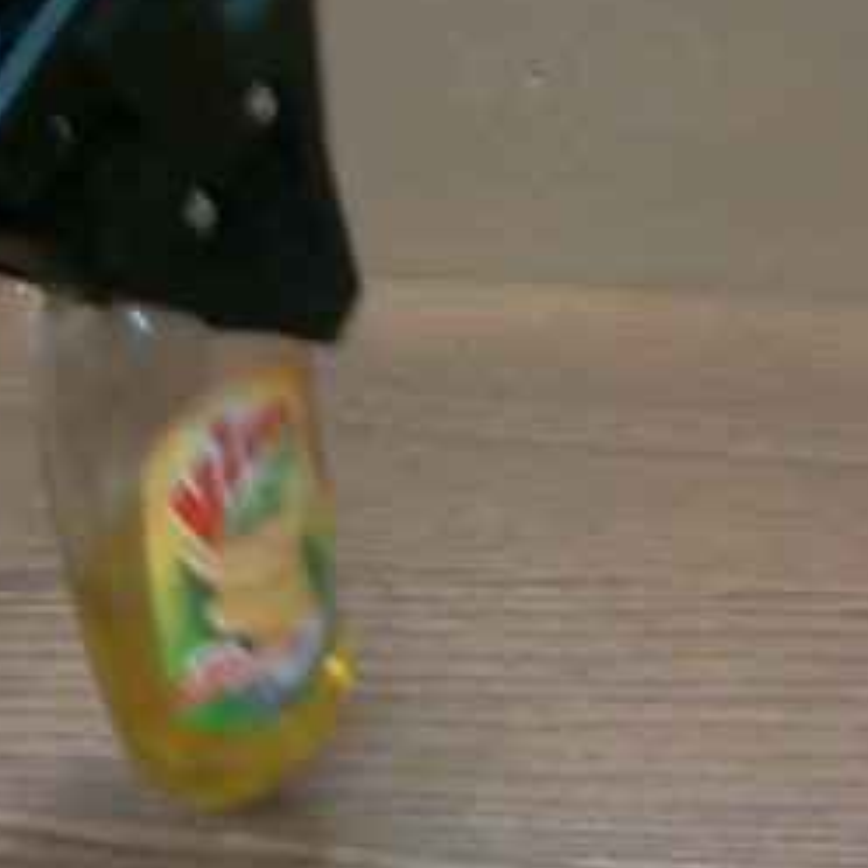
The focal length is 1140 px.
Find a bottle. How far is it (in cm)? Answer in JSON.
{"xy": [176, 400], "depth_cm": 20.7}
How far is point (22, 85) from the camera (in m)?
0.142
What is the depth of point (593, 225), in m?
0.616
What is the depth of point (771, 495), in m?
0.448
